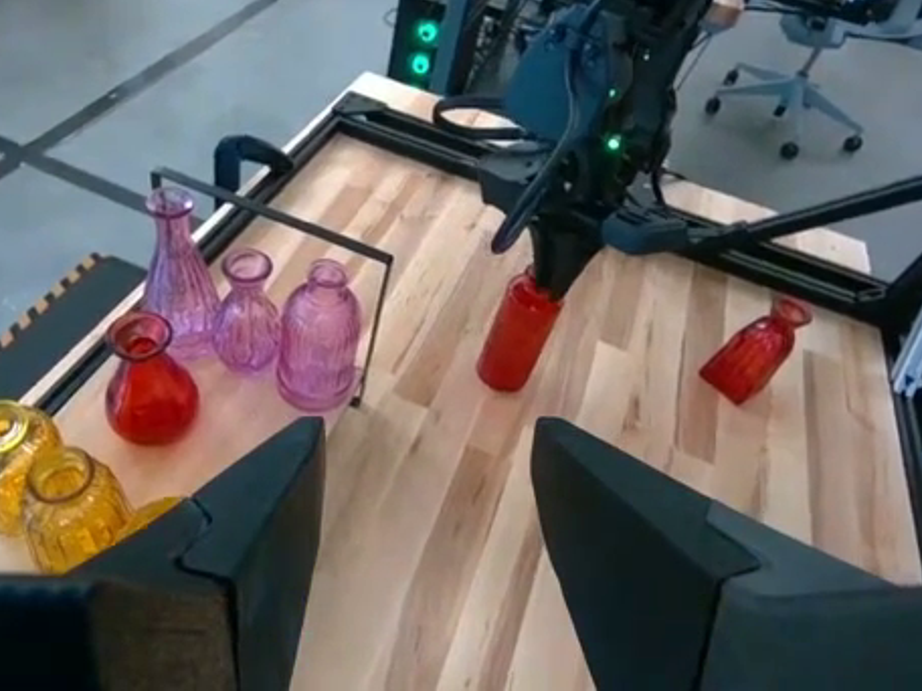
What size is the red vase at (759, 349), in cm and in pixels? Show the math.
Actual size ≈ 11.4 cm
Endpoints: (719, 390), (803, 306)
Apparent size = √((803 - 719)² + (390 - 306)²) = 119 px
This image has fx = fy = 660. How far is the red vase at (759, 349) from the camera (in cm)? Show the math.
Depth = focal length × actual size / apparent size = 660 × 11.4 / 119 = 63.2 cm
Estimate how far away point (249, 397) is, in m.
0.541
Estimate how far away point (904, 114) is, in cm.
332.9
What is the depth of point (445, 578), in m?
0.506
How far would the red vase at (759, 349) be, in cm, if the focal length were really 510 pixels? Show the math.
Depth = focal length × actual size / apparent size = 510 × 11.4 / 119 = 48.9 cm
